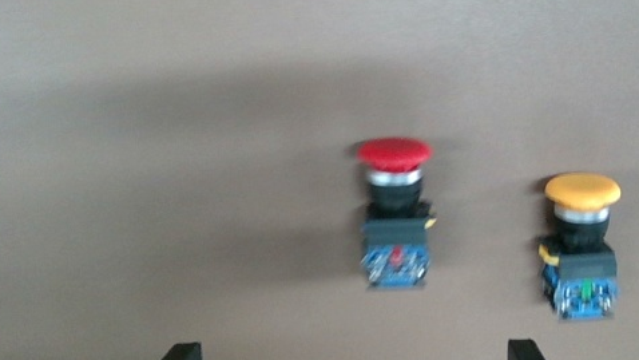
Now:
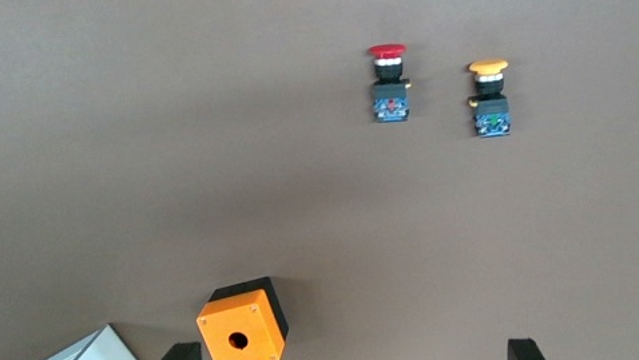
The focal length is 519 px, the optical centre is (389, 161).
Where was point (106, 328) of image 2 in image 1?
out of view
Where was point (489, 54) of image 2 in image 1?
[582, 163]
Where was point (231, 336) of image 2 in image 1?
out of view
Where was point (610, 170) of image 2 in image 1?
out of view
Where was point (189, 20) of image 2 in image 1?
[7, 73]
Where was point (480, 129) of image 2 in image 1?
[560, 302]
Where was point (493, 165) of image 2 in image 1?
[569, 352]
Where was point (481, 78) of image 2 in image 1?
[570, 214]
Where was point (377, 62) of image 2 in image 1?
[374, 177]
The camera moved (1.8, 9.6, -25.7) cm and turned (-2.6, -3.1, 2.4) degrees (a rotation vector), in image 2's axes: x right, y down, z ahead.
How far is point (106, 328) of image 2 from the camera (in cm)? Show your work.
Same point in image 1: out of view, so can't triangulate
Depth ≈ 62.0 cm
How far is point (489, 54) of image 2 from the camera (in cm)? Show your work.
Same point in image 1: (582, 163)
Lens distortion: small
Corrected for the turn = (582, 163) rotated by (2.6, 3.1, -2.4) degrees = (614, 130)
Shift in x = 614 − 489 = 125 px
Pixels from centre = 614 − 389 = 225 px
Depth = (focal length × move right − pixels from centre × move ahead) / shift = (519 × 1.8 − 225 × (-25.7)) / 125 = (934.2 − (-5782.5)) / 125 = 6716.7 / 125 = 53.7 cm
